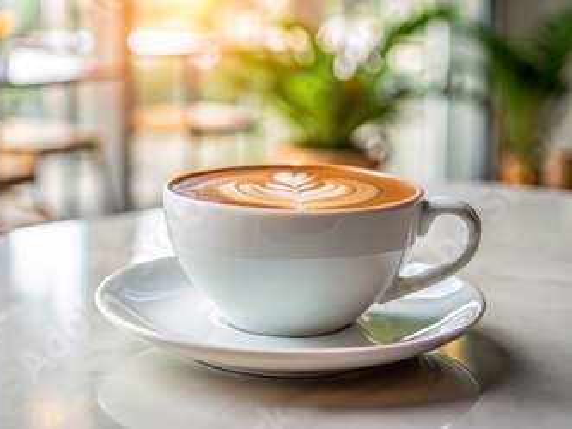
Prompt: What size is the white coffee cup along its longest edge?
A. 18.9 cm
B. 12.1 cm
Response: B

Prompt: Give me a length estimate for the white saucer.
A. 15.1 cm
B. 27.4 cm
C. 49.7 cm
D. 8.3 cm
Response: A

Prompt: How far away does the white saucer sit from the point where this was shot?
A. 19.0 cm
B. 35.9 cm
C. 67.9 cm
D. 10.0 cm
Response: C

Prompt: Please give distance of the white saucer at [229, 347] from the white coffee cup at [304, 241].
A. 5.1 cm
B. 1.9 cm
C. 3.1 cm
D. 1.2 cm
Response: A

